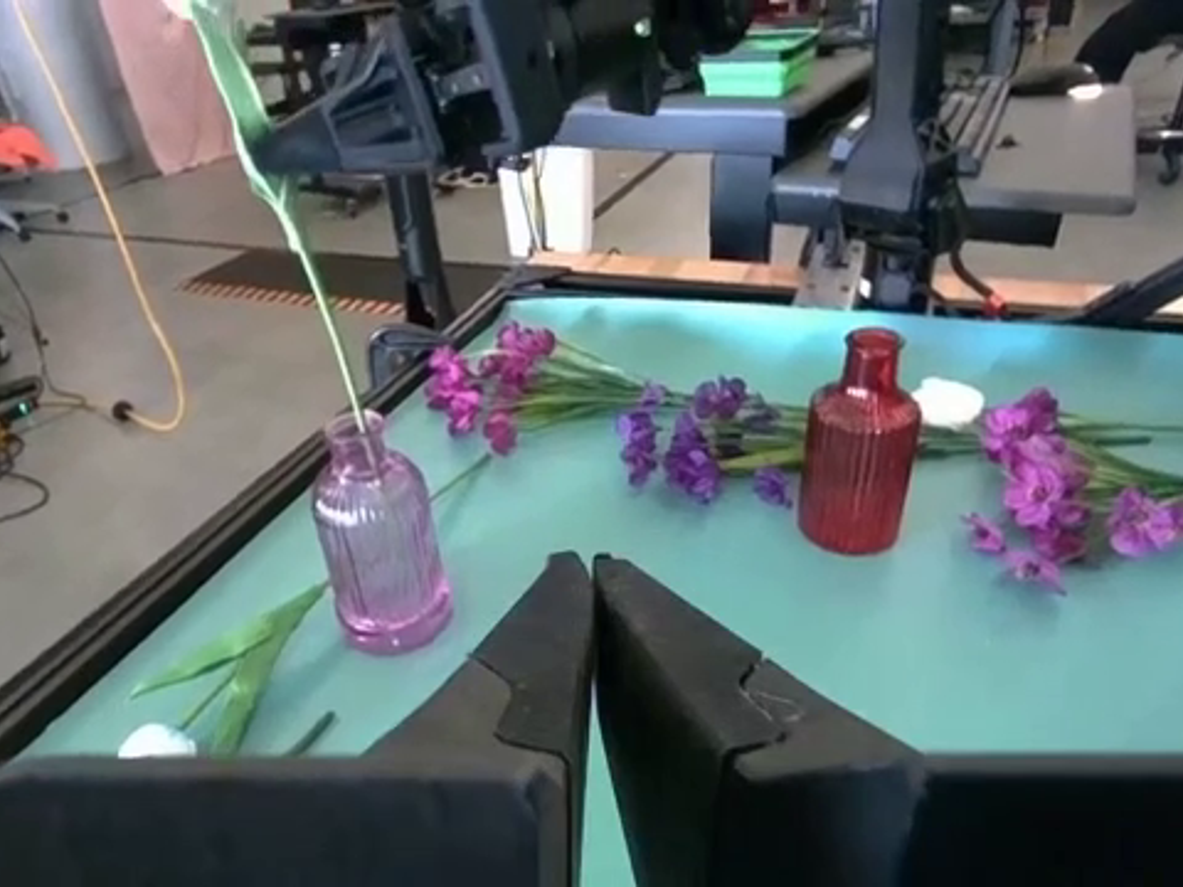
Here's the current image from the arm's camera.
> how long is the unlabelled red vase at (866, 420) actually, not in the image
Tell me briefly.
13.1 cm, roughly.
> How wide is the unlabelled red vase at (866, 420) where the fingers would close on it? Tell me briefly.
Probably around 5.8 cm.
